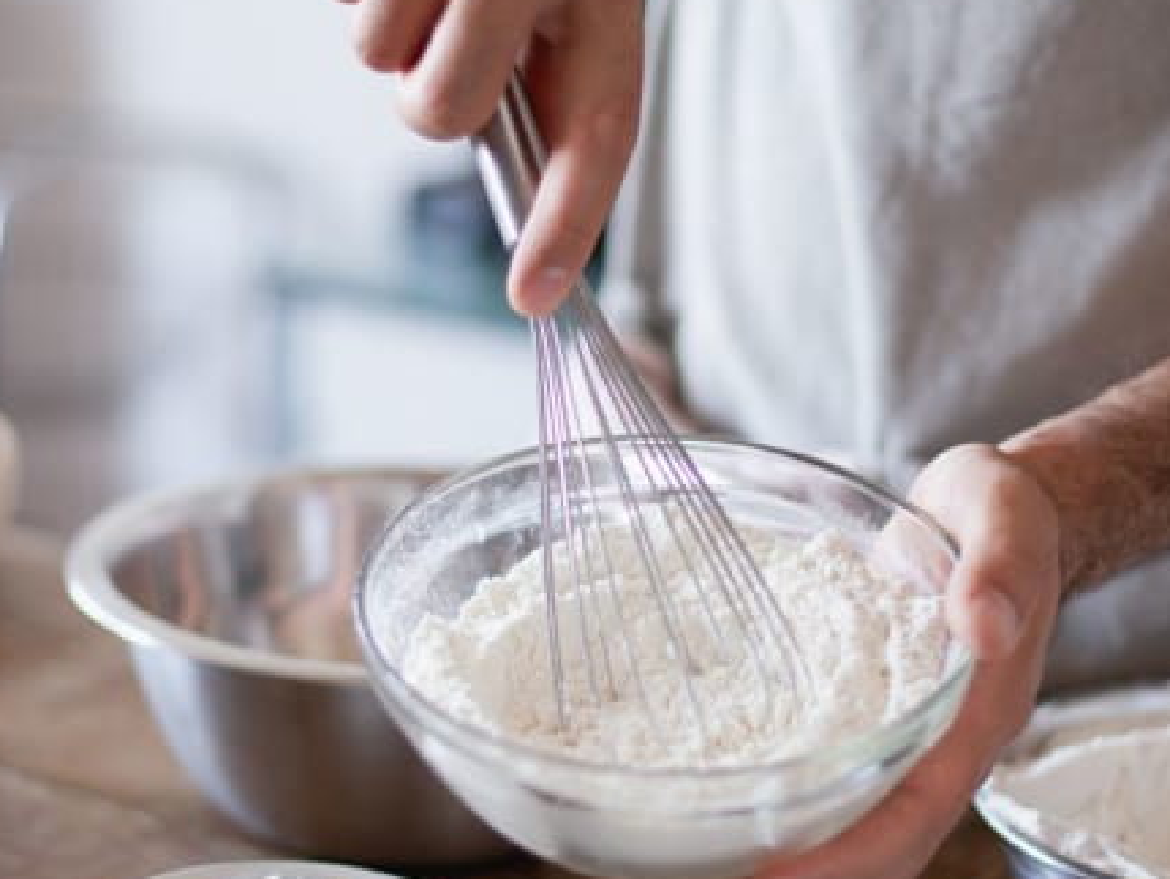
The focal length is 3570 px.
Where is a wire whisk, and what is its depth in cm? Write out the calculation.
Location: (627, 512)
Opposite edges: (502, 99), (708, 730)
Apparent span = √((708 − 502)² + (730 − 99)²) = 664 px
Actual span ≈ 19.6 cm
Depth = focal length × actual span ÷ apparent span = 3570 × 19.6 ÷ 664 = 105.4 cm
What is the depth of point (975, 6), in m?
1.34
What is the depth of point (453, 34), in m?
1.03
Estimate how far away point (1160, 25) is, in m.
1.31
